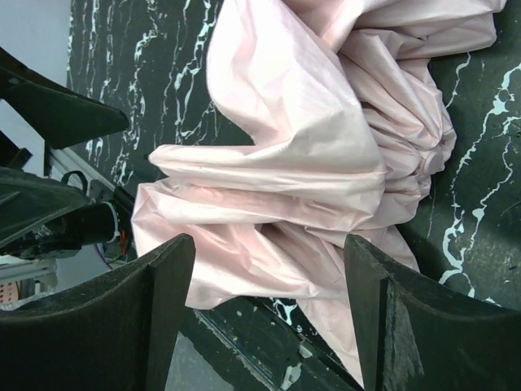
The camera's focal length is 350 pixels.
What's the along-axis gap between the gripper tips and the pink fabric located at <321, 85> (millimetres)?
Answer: 55 mm
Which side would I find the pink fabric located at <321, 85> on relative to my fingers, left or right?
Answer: right
